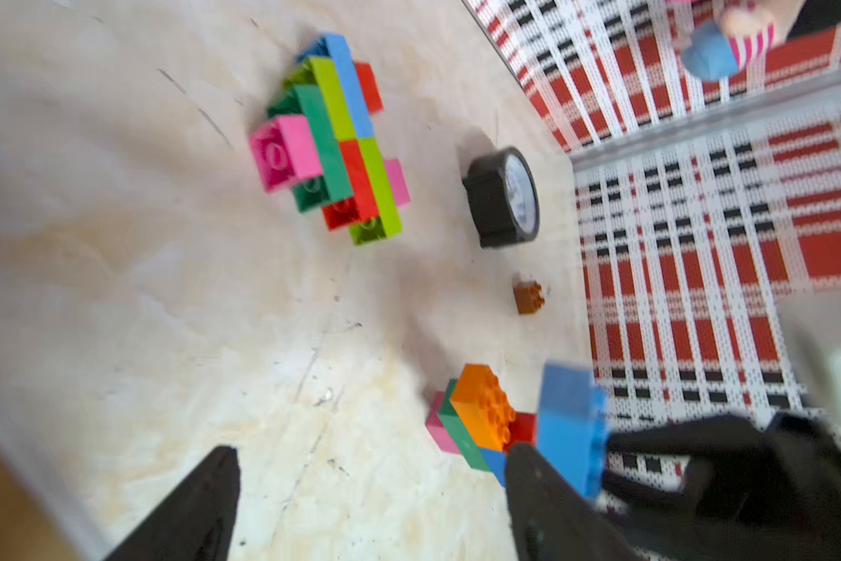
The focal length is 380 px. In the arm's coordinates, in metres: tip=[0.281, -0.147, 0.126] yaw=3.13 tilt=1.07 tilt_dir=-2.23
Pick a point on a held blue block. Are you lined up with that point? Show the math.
Held blue block: at (567, 431)
Spot straight below the gripper: (179, 428)
Error right in the image ≈ 0.091 m
Error up in the image ≈ 0.001 m
Image right, in the arm's axes = (cos(yaw), sin(yaw)) = (cos(3.13), sin(3.13)) = (-1.000, 0.012)
Image up, in the arm's axes = (-sin(yaw), cos(yaw)) = (-0.012, -1.000)
Move = error right · image right + error up · image up = 0.091 · (-1.000, 0.012) + 0.001 · (-0.012, -1.000) = (-0.091, 0.000) m
Target = tip + move = (0.281, -0.147) + (-0.091, 0.000) = (0.190, -0.147) m
Length of the move = √((-0.091)² + 0.000²) = 0.091 m
Lined up (within 0.02 m)? 0.091 ≥ 0.02, so no
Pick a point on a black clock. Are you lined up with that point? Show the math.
Black clock: at (503, 199)
Spot straight below the gripper: (179, 428)
Error right in the image ≈ 0.282 m
Error up in the image ≈ 0.185 m
Image right, in the arm's axes = (cos(yaw), sin(yaw)) = (cos(3.13), sin(3.13)) = (-1.000, 0.012)
Image up, in the arm's axes = (-sin(yaw), cos(yaw)) = (-0.012, -1.000)
Move = error right · image right + error up · image up = 0.282 · (-1.000, 0.012) + 0.185 · (-0.012, -1.000) = (-0.284, -0.182) m
Target = tip + move = (0.281, -0.147) + (-0.284, -0.182) = (-0.003, -0.329) m
Length of the move = √((-0.284)² + (-0.182)²) = 0.337 m
Lined up (within 0.02 m)? 0.337 ≥ 0.02, so no
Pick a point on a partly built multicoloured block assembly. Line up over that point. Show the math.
Partly built multicoloured block assembly: at (333, 140)
Spot straight below the gripper: (179, 428)
Error right in the image ≈ 0.052 m
Error up in the image ≈ 0.147 m
Image right, in the arm's axes = (cos(yaw), sin(yaw)) = (cos(3.13), sin(3.13)) = (-1.000, 0.012)
Image up, in the arm's axes = (-sin(yaw), cos(yaw)) = (-0.012, -1.000)
Move = error right · image right + error up · image up = 0.052 · (-1.000, 0.012) + 0.147 · (-0.012, -1.000) = (-0.054, -0.146) m
Target = tip + move = (0.281, -0.147) + (-0.054, -0.146) = (0.227, -0.293) m
Length of the move = √((-0.054)² + (-0.146)²) = 0.156 m
Lined up to begin with (within 0.02 m)? 0.156 ≥ 0.02, so no
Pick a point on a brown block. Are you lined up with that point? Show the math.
Brown block: at (527, 298)
Spot straight below the gripper: (179, 428)
Error right in the image ≈ 0.384 m
Error up in the image ≈ 0.105 m
Image right, in the arm's axes = (cos(yaw), sin(yaw)) = (cos(3.13), sin(3.13)) = (-1.000, 0.012)
Image up, in the arm's axes = (-sin(yaw), cos(yaw)) = (-0.012, -1.000)
Move = error right · image right + error up · image up = 0.384 · (-1.000, 0.012) + 0.105 · (-0.012, -1.000) = (-0.385, -0.100) m
Target = tip + move = (0.281, -0.147) + (-0.385, -0.100) = (-0.104, -0.247) m
Length of the move = √((-0.385)² + (-0.100)²) = 0.398 m
Lined up (within 0.02 m)? 0.398 ≥ 0.02, so no
